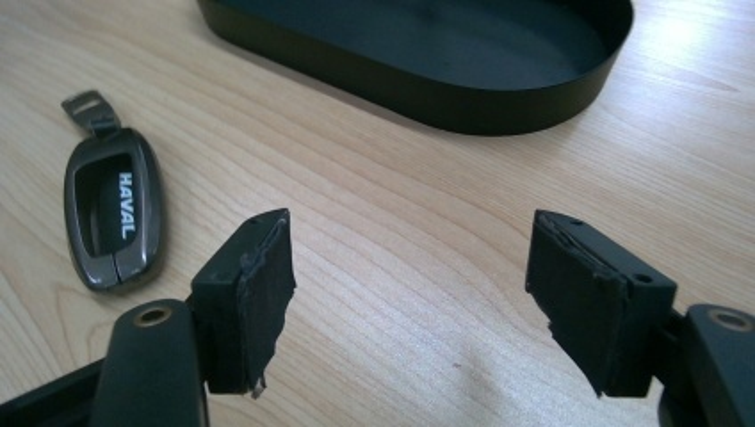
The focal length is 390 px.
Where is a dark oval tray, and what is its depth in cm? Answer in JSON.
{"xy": [487, 66], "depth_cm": 23.0}
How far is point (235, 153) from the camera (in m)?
0.203
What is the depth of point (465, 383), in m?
0.136
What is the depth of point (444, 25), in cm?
25.5
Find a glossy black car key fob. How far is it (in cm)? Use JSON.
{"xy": [114, 189], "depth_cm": 17.5}
